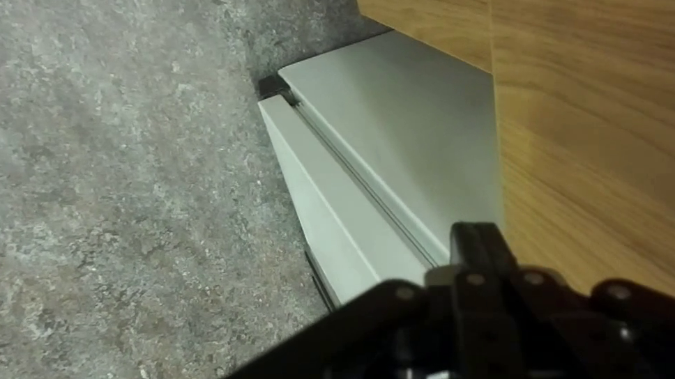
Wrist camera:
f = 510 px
Measured from the camera, the closer of the surface at 280,378 and the surface at 482,139 is the surface at 280,378.
The surface at 420,152 lies at roughly 528 mm from the camera.
The distance between the lens and the surface at 300,95 is 760 mm.
Along the camera's viewing axis, the surface at 588,335 is 94 mm out.
Comparing the surface at 301,227 and the surface at 11,202, the more distant object is the surface at 301,227.
The estimated distance from the surface at 420,152 to the surface at 300,95 is 289 mm.
